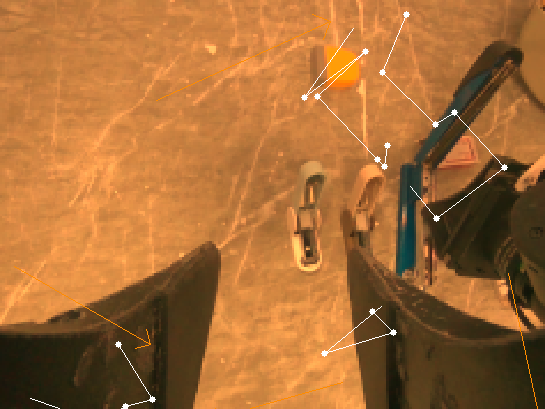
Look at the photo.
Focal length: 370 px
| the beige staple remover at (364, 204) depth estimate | 14.3 inches. |
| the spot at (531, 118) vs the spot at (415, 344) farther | The spot at (531, 118). |
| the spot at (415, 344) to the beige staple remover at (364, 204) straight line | 12.1 inches. |
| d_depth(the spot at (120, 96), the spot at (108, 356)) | 11.9 inches. |
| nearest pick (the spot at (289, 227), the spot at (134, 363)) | The spot at (134, 363). |
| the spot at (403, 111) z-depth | 17.4 inches. |
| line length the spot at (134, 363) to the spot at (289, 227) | 11.9 inches. |
